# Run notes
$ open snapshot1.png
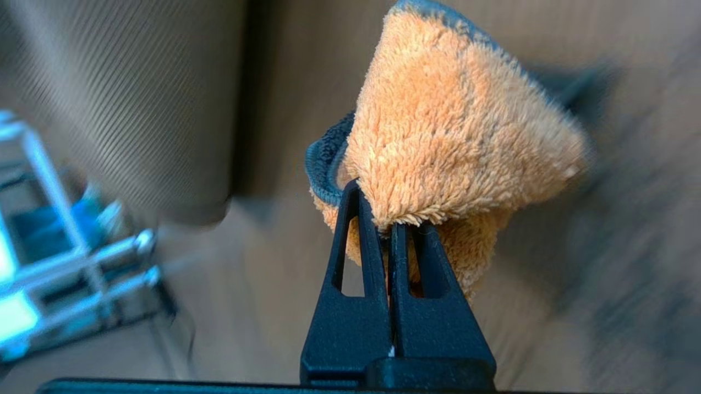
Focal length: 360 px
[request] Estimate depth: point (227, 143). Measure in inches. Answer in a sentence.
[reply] It's 11.5 in away.
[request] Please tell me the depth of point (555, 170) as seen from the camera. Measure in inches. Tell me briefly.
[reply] About 4.5 in.
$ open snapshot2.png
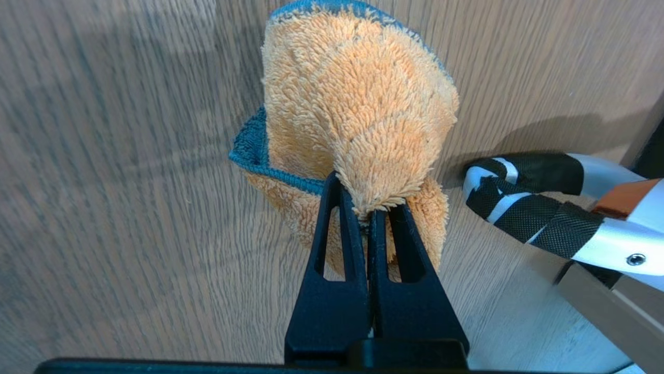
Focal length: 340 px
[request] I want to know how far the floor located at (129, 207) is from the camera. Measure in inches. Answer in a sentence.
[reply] It's 8.0 in away.
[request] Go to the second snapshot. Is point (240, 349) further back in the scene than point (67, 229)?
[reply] yes
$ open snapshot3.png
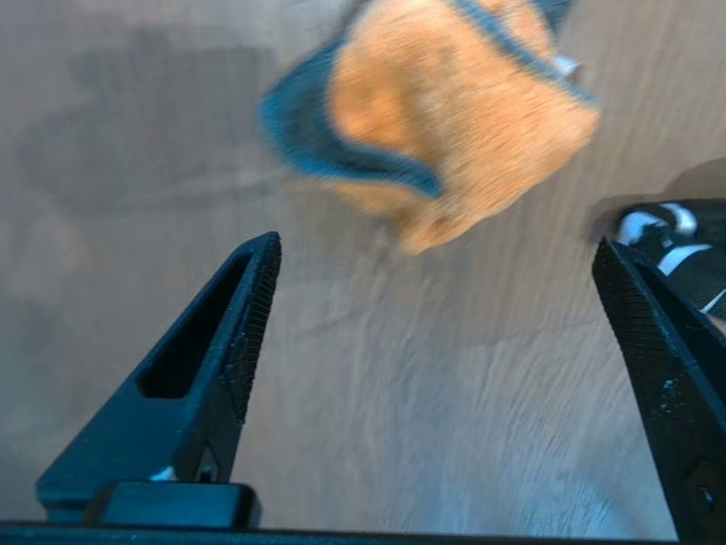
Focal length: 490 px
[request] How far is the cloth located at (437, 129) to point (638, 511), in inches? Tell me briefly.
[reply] Best guess: 24.1 in.
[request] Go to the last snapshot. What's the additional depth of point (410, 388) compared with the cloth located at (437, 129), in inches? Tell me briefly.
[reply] Roughly 5.7 in farther from the camera.
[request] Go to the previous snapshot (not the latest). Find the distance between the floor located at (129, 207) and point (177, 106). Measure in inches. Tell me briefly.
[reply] 2.8 in
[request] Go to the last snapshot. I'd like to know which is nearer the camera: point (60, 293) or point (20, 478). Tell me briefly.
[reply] point (60, 293)
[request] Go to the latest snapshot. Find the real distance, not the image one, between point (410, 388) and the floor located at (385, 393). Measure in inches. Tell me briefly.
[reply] Around 0.7 in, point to point.
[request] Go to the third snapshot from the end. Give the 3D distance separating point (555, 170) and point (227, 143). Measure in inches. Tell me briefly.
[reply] Estimated: 9.7 in.
